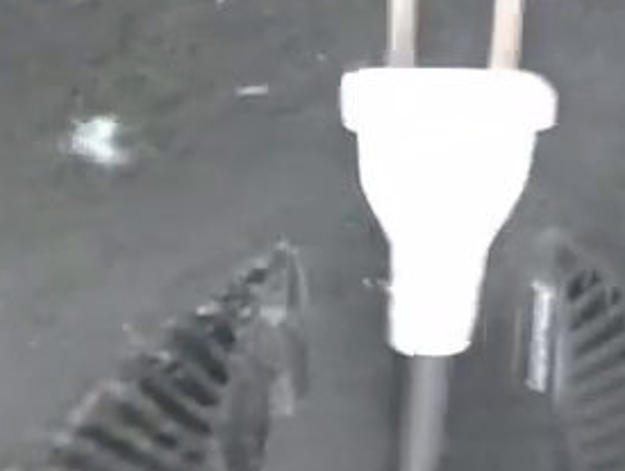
point-to-point distance the spot at pixel x=485, y=426–the spot at pixel x=53, y=17 (cm): 8.2
point-to-point distance the spot at pixel x=532, y=237–the spot at pixel x=287, y=217 (cm): 3.4
point-to-point distance the spot at pixel x=328, y=117–the spot at pixel x=317, y=328 (cm): 3.0
the spot at pixel x=53, y=17-the spot at pixel x=485, y=426 closer to camera: spot at pixel x=53, y=17
distance from camera to the spot at pixel x=317, y=328 (cm): 14.3
